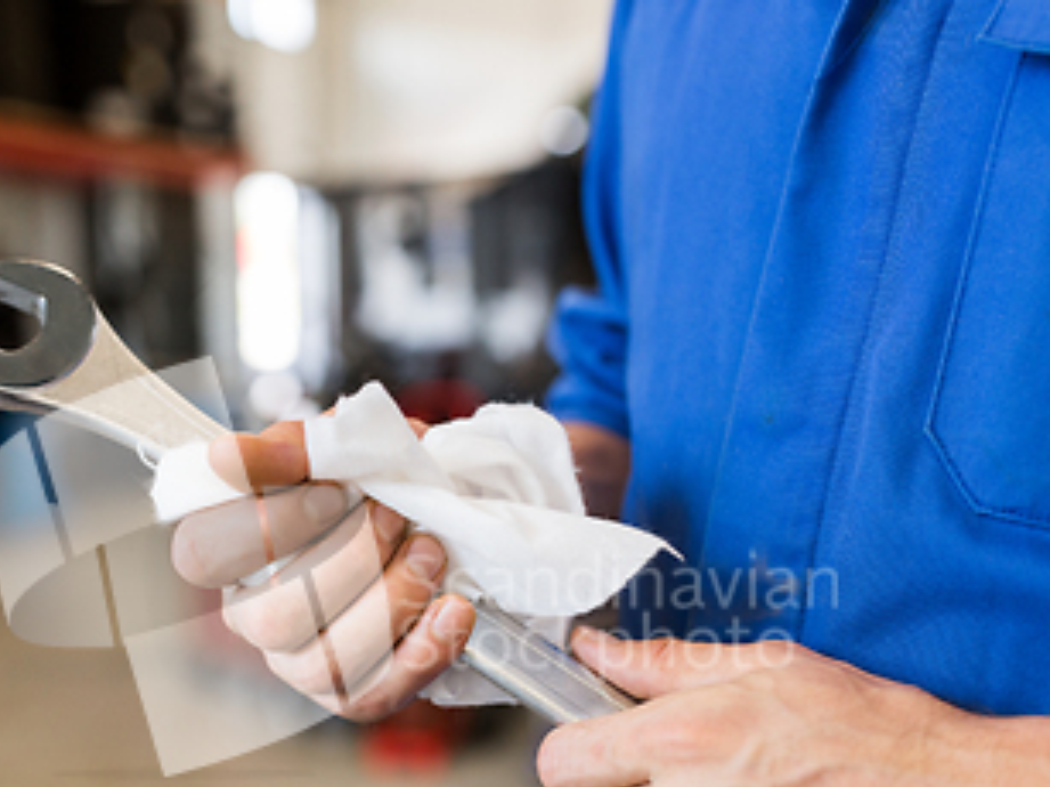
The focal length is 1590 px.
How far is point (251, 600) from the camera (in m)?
0.61
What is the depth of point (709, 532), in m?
0.63
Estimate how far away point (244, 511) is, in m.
0.57
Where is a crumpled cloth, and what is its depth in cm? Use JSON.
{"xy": [466, 508], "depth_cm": 59.7}
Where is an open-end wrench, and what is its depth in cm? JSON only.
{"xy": [169, 419], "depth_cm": 59.4}
